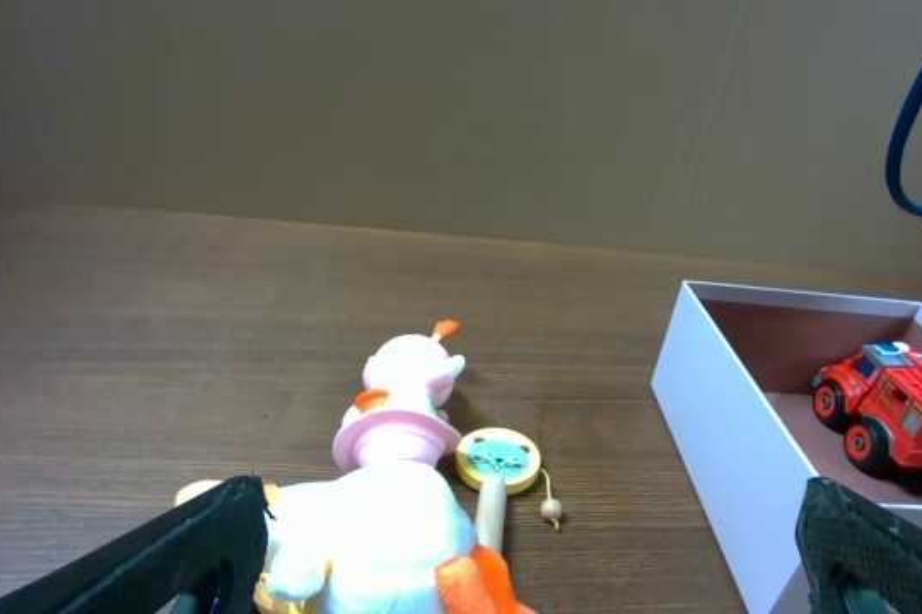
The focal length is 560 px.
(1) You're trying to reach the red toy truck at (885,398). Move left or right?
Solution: right
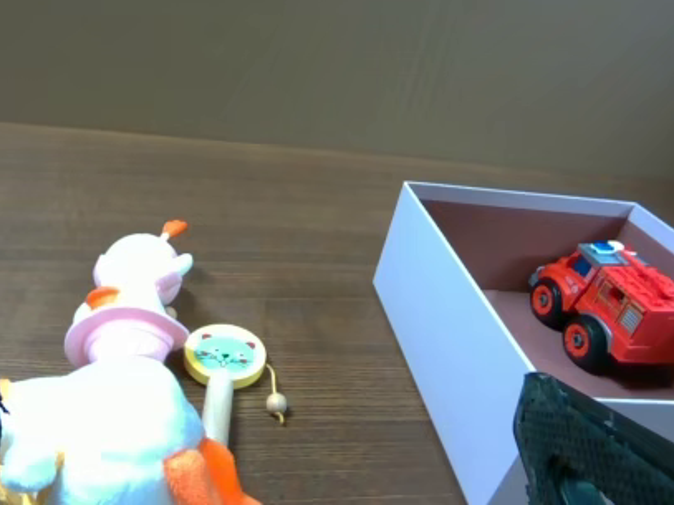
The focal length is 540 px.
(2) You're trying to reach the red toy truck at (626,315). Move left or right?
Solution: right
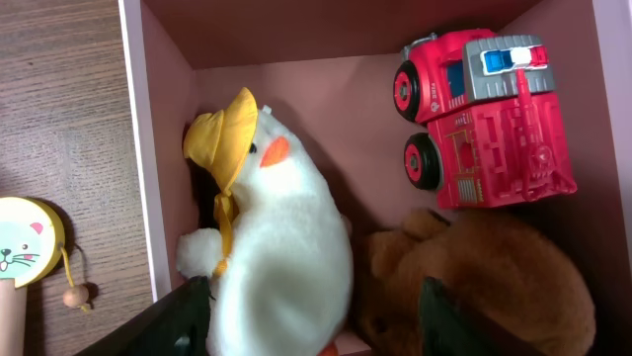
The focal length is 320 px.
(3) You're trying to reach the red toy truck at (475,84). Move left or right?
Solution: right
